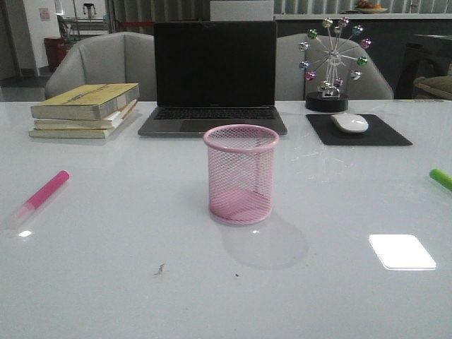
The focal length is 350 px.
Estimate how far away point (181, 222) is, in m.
0.419
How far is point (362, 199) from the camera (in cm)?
46.6
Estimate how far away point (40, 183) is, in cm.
52.0
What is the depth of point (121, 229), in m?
0.407
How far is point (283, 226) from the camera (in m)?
0.412
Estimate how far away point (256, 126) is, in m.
0.443
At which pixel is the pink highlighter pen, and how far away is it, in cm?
(62, 177), 50.4 cm
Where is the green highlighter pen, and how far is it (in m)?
(433, 173), 0.511 m
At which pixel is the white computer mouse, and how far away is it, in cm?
(350, 123), 69.1 cm
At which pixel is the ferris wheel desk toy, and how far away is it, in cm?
(328, 98), 85.6 cm
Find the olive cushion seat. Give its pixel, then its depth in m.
(443, 83), 1.548 m
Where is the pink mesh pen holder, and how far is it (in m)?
(241, 157), 0.381 m
